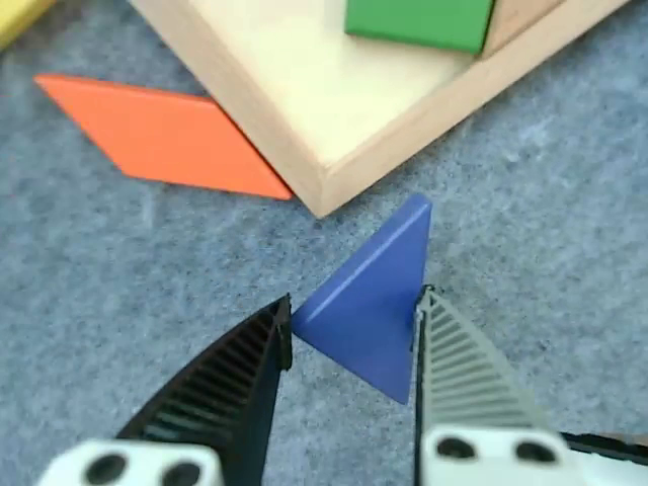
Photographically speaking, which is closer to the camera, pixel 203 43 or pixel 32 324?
pixel 203 43

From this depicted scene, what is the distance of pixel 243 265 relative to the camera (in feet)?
0.52

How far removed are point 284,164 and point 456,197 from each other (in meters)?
0.06

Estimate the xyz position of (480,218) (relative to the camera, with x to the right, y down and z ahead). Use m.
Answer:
(0.051, -0.008, 0.150)

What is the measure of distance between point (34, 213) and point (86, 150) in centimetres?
3.0

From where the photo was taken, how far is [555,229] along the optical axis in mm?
151

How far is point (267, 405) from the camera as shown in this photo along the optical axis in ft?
0.34

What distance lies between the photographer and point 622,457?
0.609 feet

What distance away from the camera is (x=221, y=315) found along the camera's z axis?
16.8 cm

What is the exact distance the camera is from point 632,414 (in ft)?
0.61

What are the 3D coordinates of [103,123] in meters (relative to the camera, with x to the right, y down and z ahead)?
(-0.062, -0.034, 0.128)

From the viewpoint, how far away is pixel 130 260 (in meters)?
0.16

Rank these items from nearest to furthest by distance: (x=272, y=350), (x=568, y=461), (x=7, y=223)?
(x=568, y=461) < (x=272, y=350) < (x=7, y=223)

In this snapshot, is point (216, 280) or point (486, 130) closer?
point (486, 130)

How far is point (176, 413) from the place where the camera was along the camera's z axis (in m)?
0.09

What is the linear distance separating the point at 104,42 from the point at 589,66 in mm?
135

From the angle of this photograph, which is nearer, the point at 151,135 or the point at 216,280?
the point at 151,135

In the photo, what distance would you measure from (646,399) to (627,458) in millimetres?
26

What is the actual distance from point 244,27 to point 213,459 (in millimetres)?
105

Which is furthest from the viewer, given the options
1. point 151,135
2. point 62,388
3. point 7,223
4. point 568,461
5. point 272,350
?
point 62,388

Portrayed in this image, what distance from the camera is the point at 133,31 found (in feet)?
0.41

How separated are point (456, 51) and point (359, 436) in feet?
0.50

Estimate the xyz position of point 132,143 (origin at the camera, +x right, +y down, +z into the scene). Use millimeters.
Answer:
(-55, -29, 131)
